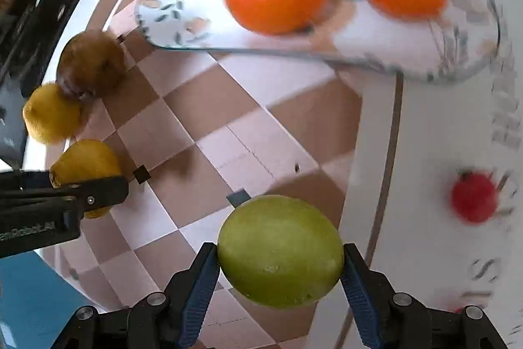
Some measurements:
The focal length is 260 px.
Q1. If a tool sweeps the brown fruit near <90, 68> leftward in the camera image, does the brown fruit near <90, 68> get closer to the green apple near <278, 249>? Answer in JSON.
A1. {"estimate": "no"}

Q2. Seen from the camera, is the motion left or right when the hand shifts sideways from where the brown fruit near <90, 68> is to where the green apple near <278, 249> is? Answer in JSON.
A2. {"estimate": "right"}

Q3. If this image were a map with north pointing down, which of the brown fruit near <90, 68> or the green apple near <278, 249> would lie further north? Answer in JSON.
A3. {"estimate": "the green apple"}

